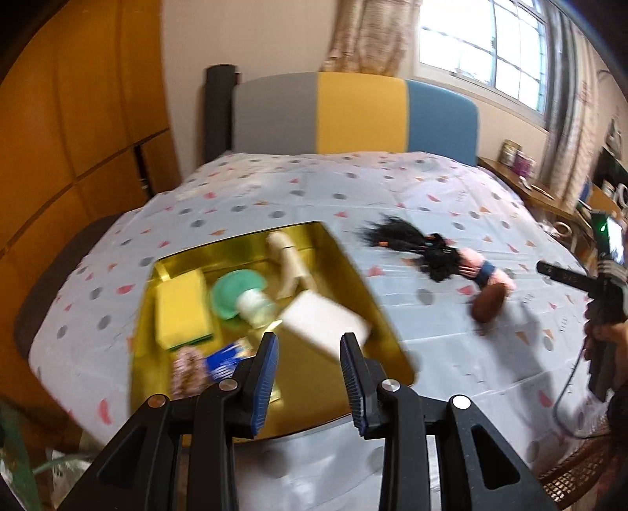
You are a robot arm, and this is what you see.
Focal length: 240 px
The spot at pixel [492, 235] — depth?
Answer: ~44.8 cm.
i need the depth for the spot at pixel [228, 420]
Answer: ~6.1 cm.
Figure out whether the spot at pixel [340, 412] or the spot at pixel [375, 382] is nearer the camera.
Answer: The spot at pixel [375, 382].
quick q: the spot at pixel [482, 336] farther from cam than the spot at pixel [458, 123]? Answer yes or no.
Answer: No.
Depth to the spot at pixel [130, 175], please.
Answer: ~84.0 cm.
